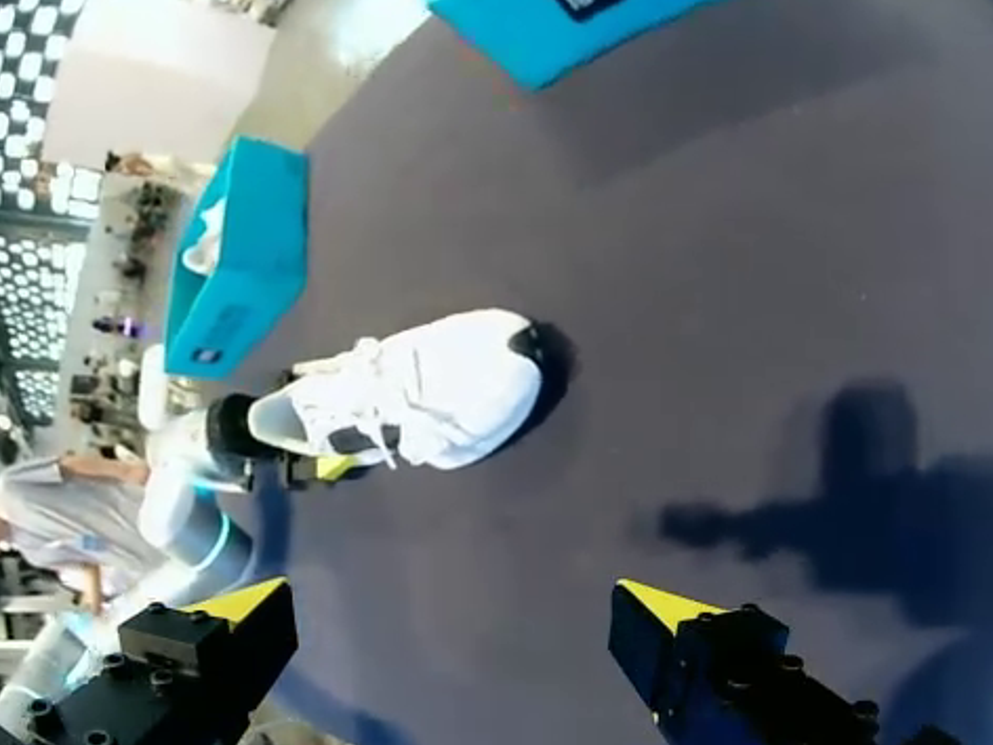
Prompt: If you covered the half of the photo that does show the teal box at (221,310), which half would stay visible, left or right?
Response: right

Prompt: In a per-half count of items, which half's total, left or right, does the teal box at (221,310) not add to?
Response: right

